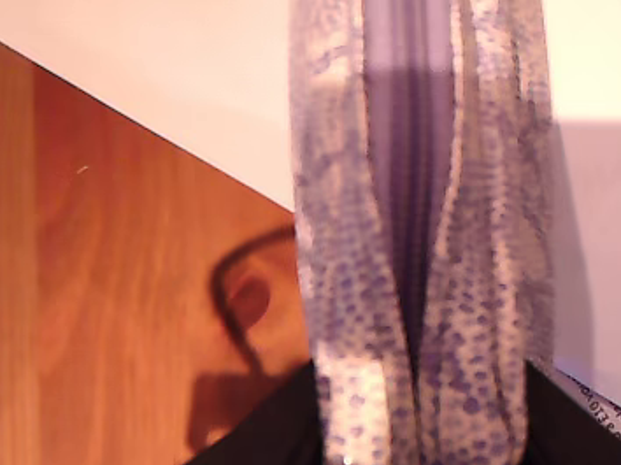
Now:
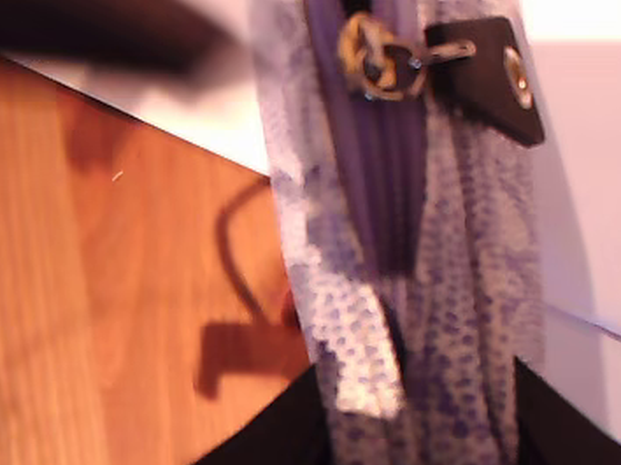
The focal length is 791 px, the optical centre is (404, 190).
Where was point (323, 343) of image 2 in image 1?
moved
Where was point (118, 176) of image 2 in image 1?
[83, 169]
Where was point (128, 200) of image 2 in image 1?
[90, 194]
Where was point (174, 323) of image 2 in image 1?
[119, 316]
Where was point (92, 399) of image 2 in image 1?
[29, 383]
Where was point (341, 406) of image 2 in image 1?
moved
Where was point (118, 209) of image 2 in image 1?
[79, 202]
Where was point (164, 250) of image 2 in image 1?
[118, 244]
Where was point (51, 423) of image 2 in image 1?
out of view
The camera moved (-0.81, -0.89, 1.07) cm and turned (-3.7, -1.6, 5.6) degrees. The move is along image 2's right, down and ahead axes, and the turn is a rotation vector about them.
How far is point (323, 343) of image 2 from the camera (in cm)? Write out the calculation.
Match in image 1: it moved, so can't triangulate
Depth ≈ 8.8 cm
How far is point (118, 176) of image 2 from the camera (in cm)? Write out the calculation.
Match in image 1: (83, 169)
Lens distortion: small
Corrected for the turn = (83, 169) rotated by (3.7, 1.6, -5.6) degrees = (105, 148)
Parallax in y = 148 - 176 = -28 px
Pixels from centre = 148 - 190 = -42 px
Depth = (focal length * move down - pixels from centre * move ahead) / parallax = (791 * (-0.89) - (-42) * 1.07) / (-28) = (-703.99 - (-44.94)) / (-28) = -659.05 / (-28) = 23.5 cm
